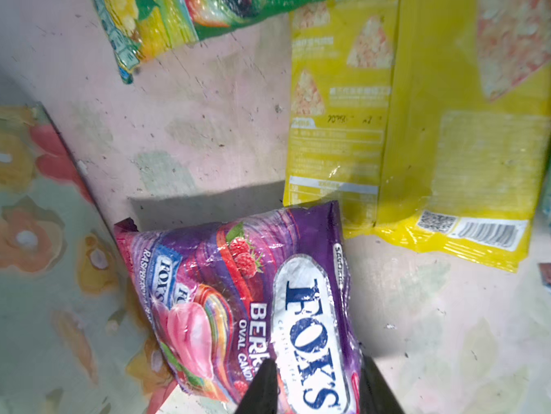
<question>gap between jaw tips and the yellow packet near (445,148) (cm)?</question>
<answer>About 9.8 centimeters.</answer>
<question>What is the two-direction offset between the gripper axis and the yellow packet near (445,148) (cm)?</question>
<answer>Right 5.6 centimeters / up 5.8 centimeters.</answer>
